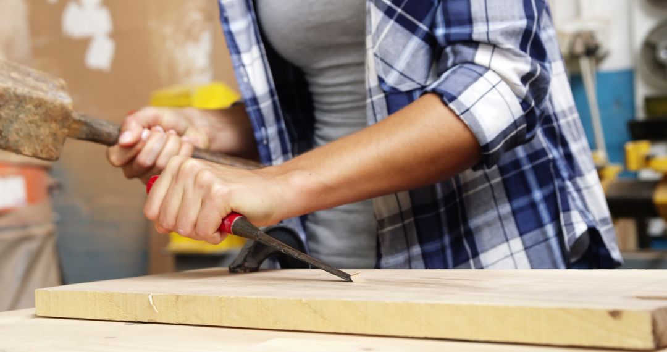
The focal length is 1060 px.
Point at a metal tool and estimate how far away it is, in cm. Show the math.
Position in the image: (262, 237)
Opposite edges: (146, 185), (350, 281)
Span in pixels = √((350 - 146)² + (281 - 185)²) = 225 px
True span ≈ 20.5 cm
Depth = focal length × true span / span in pixels = 1060 × 20.5 / 225 = 96.6 cm
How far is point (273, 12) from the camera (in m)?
1.182
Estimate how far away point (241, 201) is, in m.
0.956
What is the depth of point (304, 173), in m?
0.991
